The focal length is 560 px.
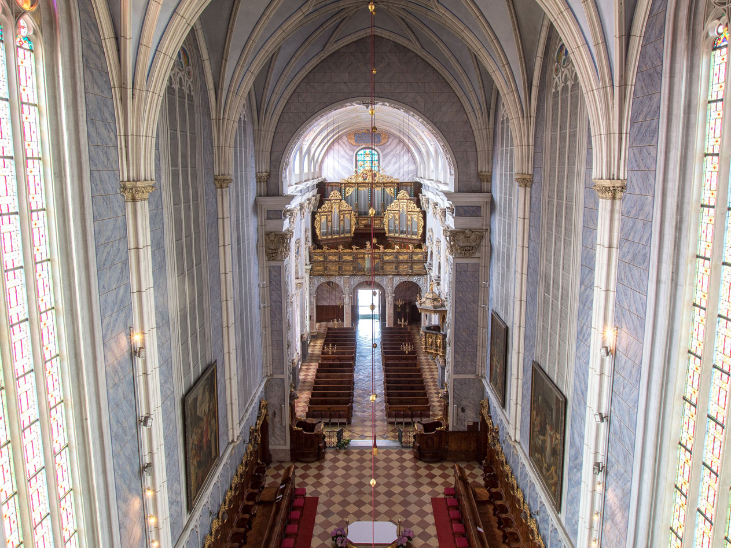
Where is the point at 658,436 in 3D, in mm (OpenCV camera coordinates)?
(4421, 2429, 8570)

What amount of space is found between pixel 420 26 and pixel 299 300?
16.5m

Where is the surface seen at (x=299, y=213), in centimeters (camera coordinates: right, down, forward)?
(-342, -319, 2884)

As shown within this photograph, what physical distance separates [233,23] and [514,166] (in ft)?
29.4

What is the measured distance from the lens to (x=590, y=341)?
10.9 m

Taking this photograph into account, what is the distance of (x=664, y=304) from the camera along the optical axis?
8245mm

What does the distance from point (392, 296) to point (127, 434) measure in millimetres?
27102

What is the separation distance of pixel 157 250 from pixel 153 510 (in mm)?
4796

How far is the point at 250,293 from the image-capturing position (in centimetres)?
1898

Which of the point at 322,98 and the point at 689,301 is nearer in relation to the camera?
the point at 689,301

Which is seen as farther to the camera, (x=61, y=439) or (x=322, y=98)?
(x=322, y=98)

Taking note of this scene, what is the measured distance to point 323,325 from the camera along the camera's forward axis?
129 ft

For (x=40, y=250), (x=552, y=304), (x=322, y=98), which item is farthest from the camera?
(x=322, y=98)

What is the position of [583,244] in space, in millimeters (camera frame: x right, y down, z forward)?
(4542, -639, 11564)

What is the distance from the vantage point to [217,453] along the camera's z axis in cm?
1495

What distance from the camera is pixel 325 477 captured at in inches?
816

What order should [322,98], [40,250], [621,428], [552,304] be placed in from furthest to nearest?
[322,98]
[552,304]
[621,428]
[40,250]

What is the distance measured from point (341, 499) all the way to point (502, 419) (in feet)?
19.7

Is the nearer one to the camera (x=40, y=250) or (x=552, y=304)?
(x=40, y=250)

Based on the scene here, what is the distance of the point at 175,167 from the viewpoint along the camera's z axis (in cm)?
1172

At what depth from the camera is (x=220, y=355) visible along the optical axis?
15581mm

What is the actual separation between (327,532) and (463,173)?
42.2 feet

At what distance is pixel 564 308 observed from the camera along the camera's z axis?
12.7 m
